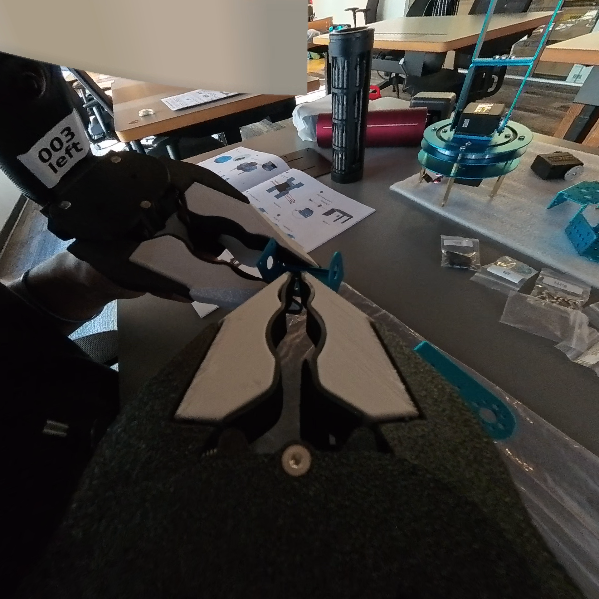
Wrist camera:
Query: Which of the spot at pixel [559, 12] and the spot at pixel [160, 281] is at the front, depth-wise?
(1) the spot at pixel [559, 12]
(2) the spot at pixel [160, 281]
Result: 2
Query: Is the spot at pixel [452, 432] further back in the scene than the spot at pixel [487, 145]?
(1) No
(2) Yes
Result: 1
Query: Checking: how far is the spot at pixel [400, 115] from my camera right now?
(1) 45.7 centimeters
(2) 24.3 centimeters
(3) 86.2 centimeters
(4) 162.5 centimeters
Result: 1
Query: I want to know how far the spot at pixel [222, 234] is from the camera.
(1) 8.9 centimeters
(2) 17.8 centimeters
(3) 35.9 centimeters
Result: 2
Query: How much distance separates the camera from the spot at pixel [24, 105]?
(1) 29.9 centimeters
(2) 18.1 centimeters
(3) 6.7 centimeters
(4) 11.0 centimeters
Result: 4
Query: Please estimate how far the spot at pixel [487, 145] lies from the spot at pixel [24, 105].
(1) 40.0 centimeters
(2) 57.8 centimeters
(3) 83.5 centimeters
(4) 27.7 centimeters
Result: 1
